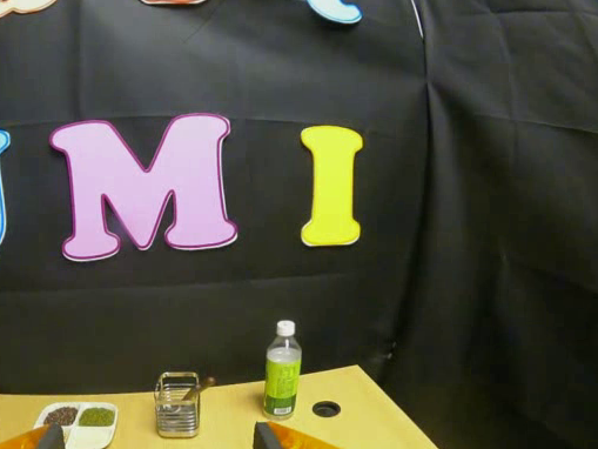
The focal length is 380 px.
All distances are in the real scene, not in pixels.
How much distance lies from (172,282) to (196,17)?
67.2 cm

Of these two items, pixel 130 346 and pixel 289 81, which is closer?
pixel 130 346

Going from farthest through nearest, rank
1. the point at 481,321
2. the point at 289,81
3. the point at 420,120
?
the point at 420,120, the point at 481,321, the point at 289,81

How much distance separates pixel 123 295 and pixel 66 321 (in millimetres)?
141

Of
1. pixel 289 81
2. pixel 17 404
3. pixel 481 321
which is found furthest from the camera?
pixel 481 321

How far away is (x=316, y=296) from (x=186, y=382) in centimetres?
38.4

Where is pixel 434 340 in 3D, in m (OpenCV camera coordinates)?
(0.385, 0.326, 0.958)

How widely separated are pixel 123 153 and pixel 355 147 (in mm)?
511

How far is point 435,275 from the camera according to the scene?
3.180 feet

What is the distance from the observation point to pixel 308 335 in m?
0.883

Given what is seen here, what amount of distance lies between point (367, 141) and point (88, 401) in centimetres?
90.4

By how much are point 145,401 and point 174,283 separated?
0.941ft

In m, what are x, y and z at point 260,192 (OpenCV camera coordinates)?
(-0.078, -0.077, 0.798)

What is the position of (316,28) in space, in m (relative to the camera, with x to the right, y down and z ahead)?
(0.089, -0.541, 0.834)

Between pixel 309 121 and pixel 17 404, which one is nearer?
pixel 17 404

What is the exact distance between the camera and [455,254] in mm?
942

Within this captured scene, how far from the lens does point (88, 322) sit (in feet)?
2.212

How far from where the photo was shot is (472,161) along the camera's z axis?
0.911 m

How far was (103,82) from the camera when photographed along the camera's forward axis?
65.4 cm

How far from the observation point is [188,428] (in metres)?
0.540

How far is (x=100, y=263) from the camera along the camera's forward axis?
0.677m

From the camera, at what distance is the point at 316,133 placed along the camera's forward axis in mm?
843

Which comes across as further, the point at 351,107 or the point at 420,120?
the point at 420,120
